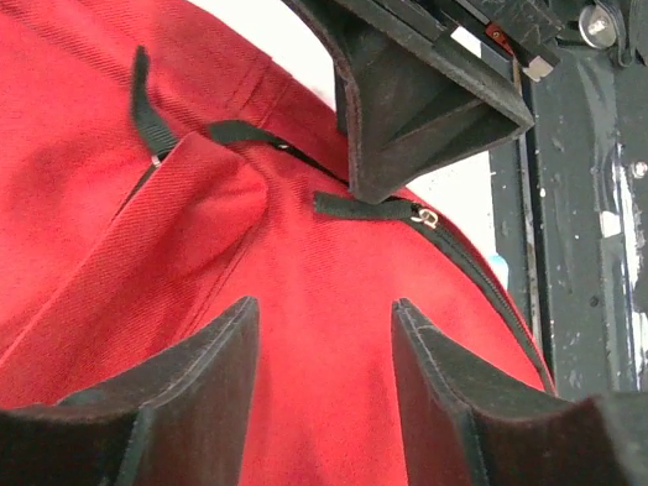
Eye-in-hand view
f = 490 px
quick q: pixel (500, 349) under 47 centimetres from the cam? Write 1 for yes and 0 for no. 1
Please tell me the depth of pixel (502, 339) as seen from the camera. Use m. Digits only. 0.206
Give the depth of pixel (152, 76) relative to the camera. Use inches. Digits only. 8.0
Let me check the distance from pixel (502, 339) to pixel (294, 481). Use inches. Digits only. 4.1
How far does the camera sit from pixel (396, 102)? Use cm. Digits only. 16.1
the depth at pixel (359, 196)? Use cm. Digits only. 20.1
